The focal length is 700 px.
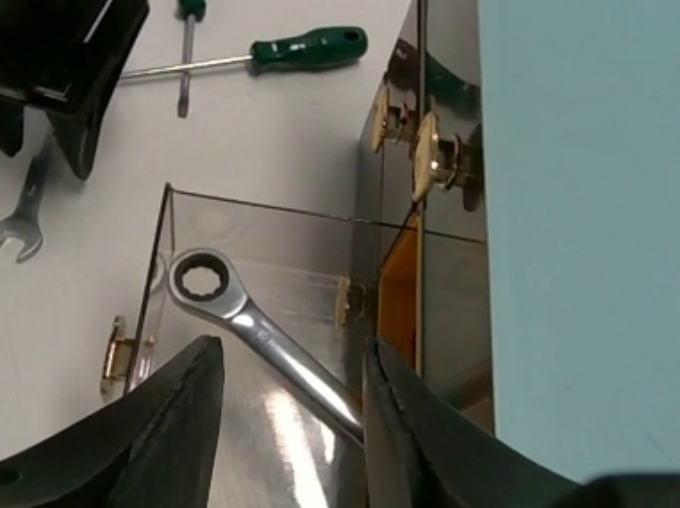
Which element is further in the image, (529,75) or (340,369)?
(340,369)

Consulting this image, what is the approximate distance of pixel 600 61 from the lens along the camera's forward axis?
310 millimetres

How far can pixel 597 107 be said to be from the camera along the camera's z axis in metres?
0.296

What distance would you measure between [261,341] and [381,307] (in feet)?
0.244

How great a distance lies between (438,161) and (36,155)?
31.7cm

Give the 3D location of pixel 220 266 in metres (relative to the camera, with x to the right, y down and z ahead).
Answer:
(-0.065, 0.007, 0.376)

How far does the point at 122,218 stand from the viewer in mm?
479

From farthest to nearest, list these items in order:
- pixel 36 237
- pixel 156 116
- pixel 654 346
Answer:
1. pixel 156 116
2. pixel 36 237
3. pixel 654 346

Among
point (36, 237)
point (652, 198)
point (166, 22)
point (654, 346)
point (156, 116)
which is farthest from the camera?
point (166, 22)

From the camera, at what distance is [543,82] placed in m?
0.296

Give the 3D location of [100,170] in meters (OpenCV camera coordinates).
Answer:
(-0.170, -0.059, 0.492)

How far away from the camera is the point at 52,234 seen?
461 mm

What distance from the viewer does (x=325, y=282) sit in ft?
1.602

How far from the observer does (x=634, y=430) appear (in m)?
0.227

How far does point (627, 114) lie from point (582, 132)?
27 millimetres

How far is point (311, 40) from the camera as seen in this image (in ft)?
1.845

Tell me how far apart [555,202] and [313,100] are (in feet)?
1.096

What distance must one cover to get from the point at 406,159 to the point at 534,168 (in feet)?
0.391

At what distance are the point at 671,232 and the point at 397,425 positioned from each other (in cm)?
21.6

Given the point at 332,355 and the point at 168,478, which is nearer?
the point at 168,478

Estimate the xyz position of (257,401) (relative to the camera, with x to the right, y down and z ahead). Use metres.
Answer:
(-0.052, 0.094, 0.439)

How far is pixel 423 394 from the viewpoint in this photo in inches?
4.28
